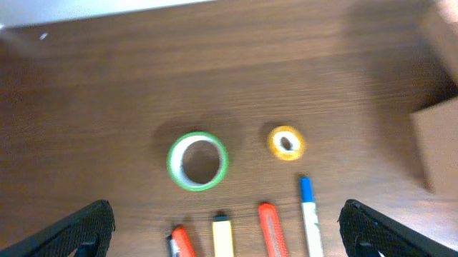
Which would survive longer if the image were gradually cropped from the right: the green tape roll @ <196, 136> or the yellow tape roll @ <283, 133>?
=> the green tape roll
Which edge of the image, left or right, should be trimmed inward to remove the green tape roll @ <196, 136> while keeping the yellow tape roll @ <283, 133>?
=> left
